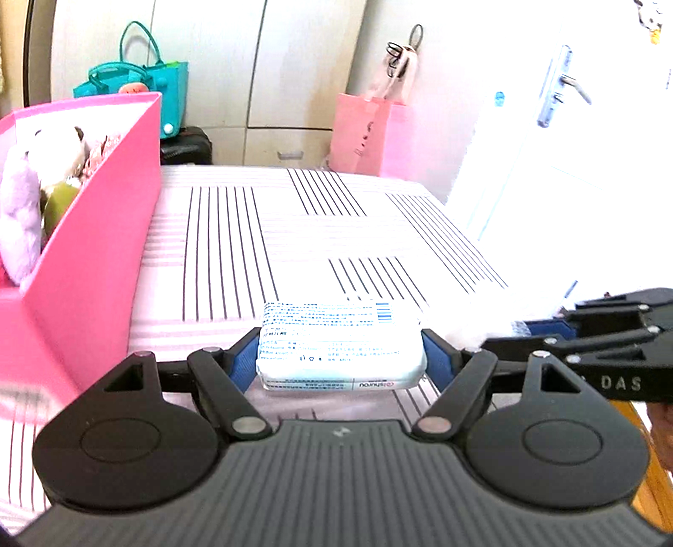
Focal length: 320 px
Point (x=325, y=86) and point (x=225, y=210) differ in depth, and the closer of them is point (x=225, y=210).
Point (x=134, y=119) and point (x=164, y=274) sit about 7.1 inches from each other.
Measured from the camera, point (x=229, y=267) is 9.8 inches away.
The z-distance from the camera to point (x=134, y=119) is 9.8 inches.
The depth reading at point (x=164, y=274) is 8.8 inches.
